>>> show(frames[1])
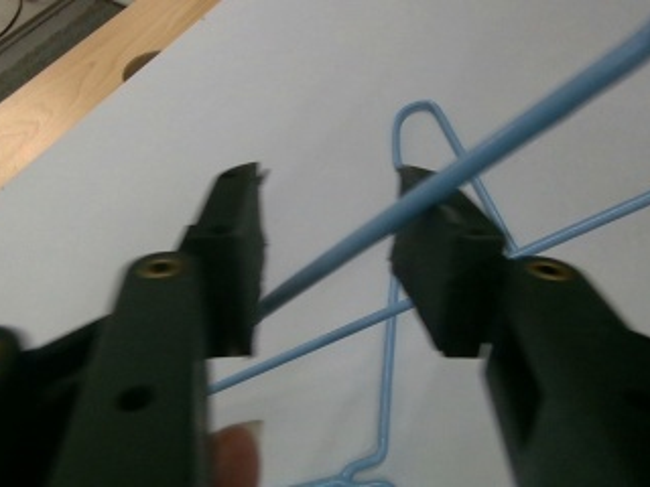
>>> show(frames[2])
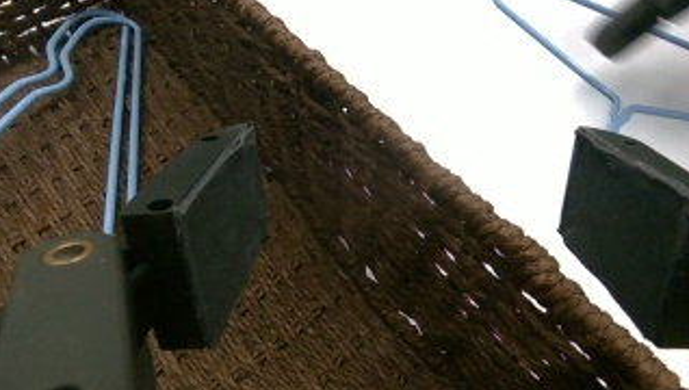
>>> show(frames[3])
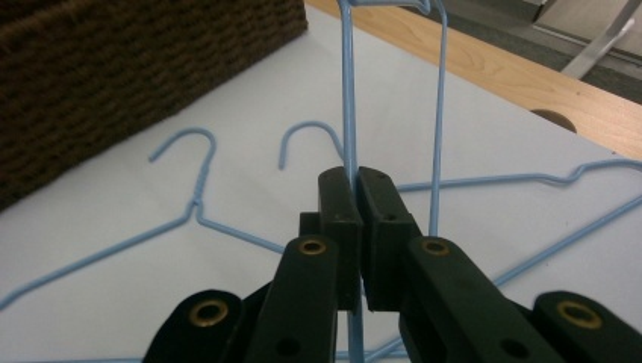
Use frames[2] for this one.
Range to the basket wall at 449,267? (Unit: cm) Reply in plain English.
The basket wall at 449,267 is at a depth of 15.5 cm.

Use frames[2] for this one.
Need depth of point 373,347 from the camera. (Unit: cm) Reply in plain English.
From the lens, point 373,347 is about 22.1 cm away.

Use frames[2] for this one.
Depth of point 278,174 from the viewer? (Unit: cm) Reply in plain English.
The camera sees point 278,174 at a depth of 26.5 cm.

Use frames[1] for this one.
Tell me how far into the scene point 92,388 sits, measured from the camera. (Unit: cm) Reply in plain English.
Point 92,388 sits 5.5 cm from the camera.

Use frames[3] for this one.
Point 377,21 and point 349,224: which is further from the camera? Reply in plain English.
Out of point 377,21 and point 349,224, the one further from the camera is point 377,21.

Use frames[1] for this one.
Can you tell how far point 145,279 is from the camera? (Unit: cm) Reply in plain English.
The depth of point 145,279 is 7.7 cm.

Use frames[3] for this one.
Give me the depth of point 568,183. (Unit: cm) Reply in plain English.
Seen from the camera, point 568,183 lies at a depth of 25.5 cm.

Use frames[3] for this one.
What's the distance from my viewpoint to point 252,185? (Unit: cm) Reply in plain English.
The image puts point 252,185 at a depth of 27.7 cm.

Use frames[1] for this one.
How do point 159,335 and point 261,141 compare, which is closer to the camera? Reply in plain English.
Comparing how far point 159,335 and point 261,141 are from the camera, the nearer is point 159,335.

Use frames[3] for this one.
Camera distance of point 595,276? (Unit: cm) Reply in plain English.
Point 595,276 sits 21.5 cm from the camera.

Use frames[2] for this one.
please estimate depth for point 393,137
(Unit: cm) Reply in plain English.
Point 393,137 is at a depth of 14.2 cm.

